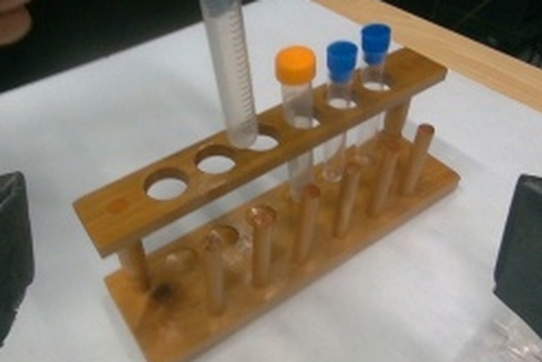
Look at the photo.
(1) The orange cap @ 295,58 — depth?
Solution: Somewhere near 0.242m.
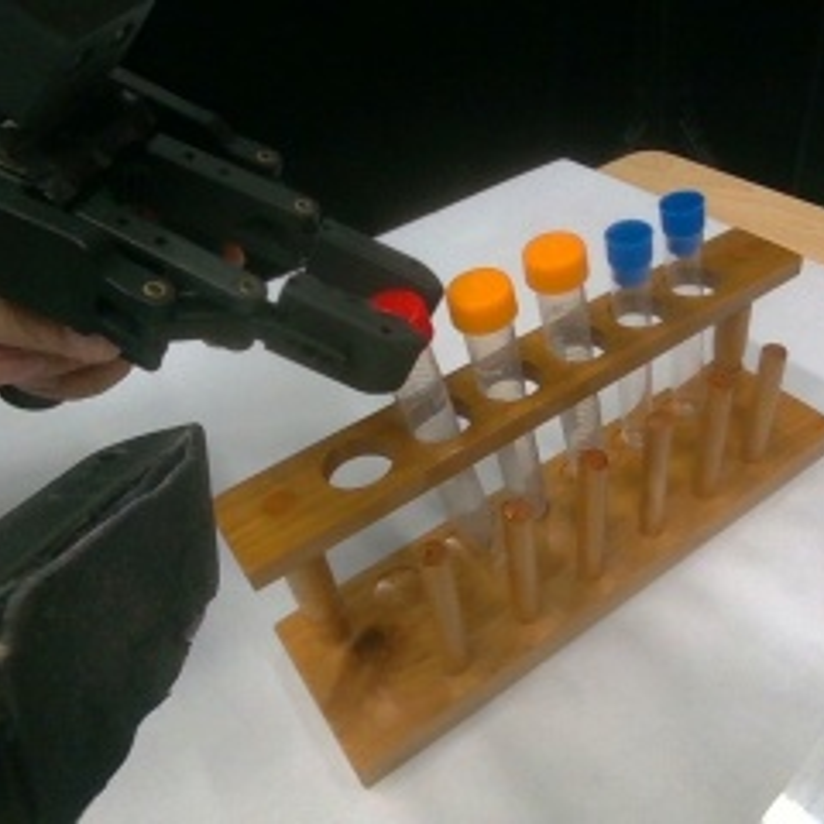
(2) The wooden tube rack — depth?
Solution: Somewhere near 0.264m.
